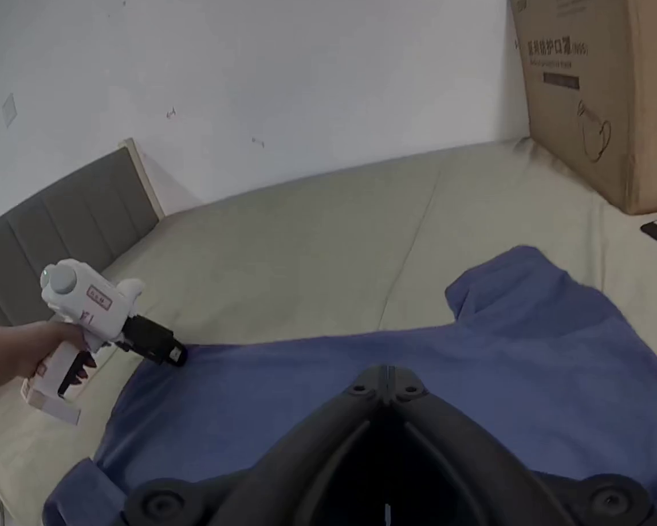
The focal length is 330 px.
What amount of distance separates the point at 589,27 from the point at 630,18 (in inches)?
5.11

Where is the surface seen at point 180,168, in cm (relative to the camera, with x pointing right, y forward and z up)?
(-62.5, 123.5, 37.3)

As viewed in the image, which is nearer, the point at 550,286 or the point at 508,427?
the point at 508,427

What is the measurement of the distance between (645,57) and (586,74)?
179mm

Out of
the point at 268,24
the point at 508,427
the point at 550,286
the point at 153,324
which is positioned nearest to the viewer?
the point at 508,427

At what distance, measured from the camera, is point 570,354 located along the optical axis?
10.02 inches

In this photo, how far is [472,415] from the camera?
0.253 metres

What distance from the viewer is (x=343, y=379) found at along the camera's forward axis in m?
0.340

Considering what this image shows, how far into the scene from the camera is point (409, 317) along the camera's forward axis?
0.385 metres

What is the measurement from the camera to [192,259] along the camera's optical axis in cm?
78.1

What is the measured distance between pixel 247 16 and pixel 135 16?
52.9 cm

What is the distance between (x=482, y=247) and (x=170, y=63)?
1.236 metres

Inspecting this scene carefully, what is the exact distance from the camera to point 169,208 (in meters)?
1.356

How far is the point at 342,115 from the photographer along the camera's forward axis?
99.1 cm

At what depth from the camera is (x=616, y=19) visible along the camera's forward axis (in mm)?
254

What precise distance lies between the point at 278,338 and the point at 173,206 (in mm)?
1158

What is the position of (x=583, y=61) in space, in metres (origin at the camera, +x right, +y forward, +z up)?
(0.471, 0.399, 0.380)

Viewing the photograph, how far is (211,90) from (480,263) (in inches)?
42.69

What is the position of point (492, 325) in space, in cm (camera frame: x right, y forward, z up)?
(18.0, 32.7, -7.3)

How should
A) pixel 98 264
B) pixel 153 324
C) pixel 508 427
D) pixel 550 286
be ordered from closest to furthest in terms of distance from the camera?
1. pixel 508 427
2. pixel 550 286
3. pixel 153 324
4. pixel 98 264

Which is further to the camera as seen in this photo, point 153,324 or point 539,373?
point 153,324

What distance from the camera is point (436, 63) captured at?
830 mm

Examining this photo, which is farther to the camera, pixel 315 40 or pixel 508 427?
pixel 315 40
